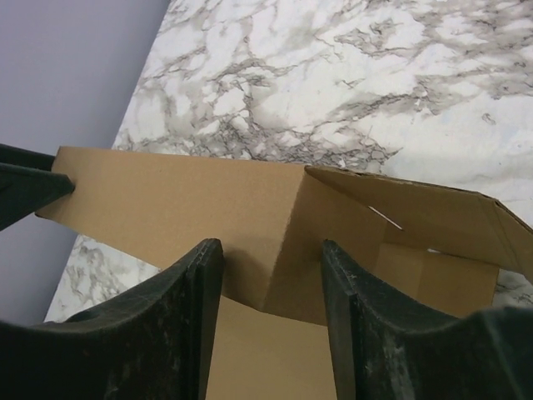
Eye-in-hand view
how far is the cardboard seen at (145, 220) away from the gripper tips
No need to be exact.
Approx. 3 inches.
